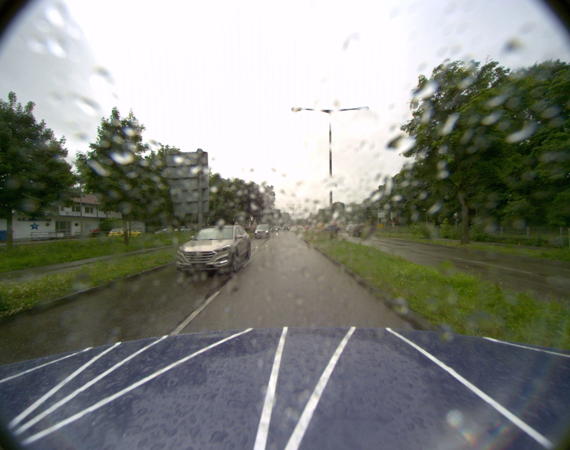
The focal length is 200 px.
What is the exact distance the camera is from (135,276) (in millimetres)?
6665

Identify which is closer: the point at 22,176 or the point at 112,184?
the point at 112,184

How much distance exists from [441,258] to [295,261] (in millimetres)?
7553

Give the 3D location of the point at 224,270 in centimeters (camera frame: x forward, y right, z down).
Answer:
(622, -191, 134)

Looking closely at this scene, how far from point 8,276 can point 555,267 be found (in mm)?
21327

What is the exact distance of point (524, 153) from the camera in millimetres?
24266

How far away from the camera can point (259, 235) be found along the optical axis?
81.5 ft

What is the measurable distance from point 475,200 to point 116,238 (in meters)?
43.9

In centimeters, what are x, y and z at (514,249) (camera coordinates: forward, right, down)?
(1164, 1331, 126)

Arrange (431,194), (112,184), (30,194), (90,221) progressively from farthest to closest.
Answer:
(431,194) > (90,221) > (30,194) > (112,184)

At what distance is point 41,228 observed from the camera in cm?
2500

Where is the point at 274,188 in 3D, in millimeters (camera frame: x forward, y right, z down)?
(53083, -2983, -10348)

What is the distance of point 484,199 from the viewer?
1041 inches

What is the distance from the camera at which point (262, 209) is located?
50.7 m

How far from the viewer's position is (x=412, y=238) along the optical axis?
21.8 metres

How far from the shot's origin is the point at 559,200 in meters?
20.1

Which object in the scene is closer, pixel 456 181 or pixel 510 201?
pixel 456 181

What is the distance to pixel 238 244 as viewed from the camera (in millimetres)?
7681

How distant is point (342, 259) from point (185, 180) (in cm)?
1215

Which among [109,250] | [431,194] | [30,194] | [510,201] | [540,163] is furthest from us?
[431,194]

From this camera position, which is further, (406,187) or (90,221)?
(406,187)

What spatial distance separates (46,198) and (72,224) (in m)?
20.1

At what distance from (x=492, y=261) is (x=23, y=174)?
27.4m
